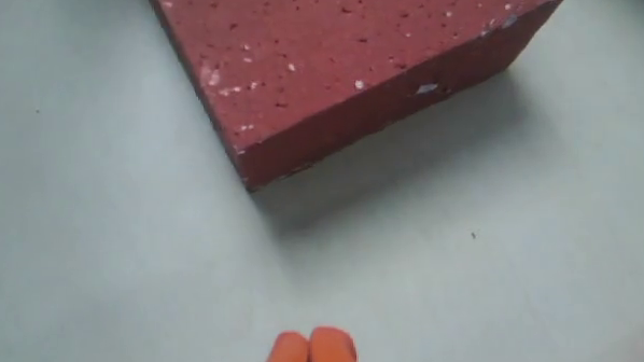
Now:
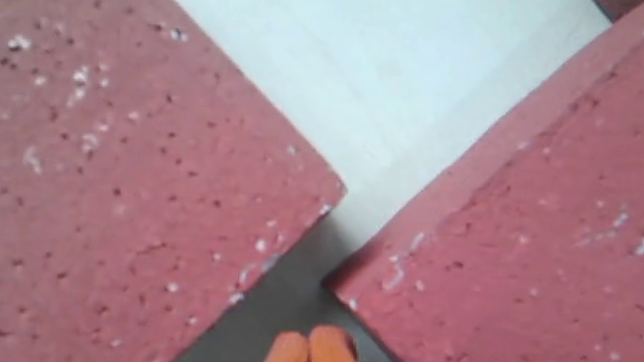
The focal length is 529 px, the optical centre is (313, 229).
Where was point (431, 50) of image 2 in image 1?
out of view
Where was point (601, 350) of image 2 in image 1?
out of view
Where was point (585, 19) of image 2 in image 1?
out of view
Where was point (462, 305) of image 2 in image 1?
out of view
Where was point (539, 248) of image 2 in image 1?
out of view
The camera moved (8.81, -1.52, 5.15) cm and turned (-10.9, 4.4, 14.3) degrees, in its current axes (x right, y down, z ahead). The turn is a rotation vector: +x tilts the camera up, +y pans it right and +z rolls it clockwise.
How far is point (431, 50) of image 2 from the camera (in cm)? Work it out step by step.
In image 1: out of view, so can't triangulate
Depth by eye ≈ 16.3 cm
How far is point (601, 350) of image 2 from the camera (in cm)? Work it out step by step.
In image 1: out of view, so can't triangulate
Depth by eye ≈ 11.3 cm
